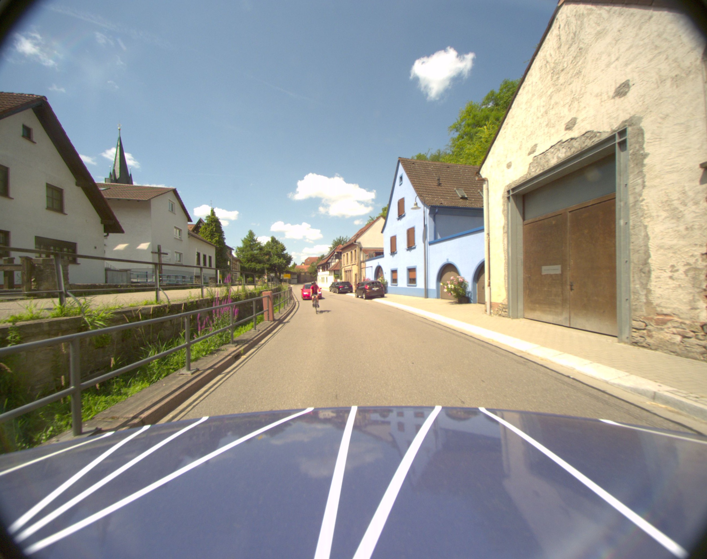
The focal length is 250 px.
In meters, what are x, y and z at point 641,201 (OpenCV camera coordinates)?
(5.19, -1.45, 4.49)

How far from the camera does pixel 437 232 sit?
16.9 meters

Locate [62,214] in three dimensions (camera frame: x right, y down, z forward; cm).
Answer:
(-1533, -353, 1304)

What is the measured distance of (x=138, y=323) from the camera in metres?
4.59

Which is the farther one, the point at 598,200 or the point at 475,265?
the point at 475,265

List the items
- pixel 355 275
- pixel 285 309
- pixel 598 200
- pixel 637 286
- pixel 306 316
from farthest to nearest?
1. pixel 355 275
2. pixel 285 309
3. pixel 306 316
4. pixel 598 200
5. pixel 637 286

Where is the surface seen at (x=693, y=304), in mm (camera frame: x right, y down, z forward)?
(5242, 338, 3843)

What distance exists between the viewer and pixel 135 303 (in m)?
6.89

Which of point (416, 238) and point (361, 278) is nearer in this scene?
point (416, 238)

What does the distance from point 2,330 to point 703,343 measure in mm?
9905

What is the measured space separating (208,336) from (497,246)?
9259mm

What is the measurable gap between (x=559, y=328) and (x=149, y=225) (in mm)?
28911

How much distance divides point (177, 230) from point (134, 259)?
23.0ft

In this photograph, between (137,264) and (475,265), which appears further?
(137,264)

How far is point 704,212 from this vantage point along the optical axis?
146 inches

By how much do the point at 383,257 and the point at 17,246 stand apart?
2328cm

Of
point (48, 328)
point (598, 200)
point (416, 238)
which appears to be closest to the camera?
point (48, 328)

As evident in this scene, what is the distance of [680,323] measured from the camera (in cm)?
401

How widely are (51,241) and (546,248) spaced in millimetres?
21285

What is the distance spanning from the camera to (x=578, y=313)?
6146 millimetres

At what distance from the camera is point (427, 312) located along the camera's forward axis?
11.3 m

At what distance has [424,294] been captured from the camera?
17.6m

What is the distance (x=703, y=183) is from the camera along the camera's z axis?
12.1 ft
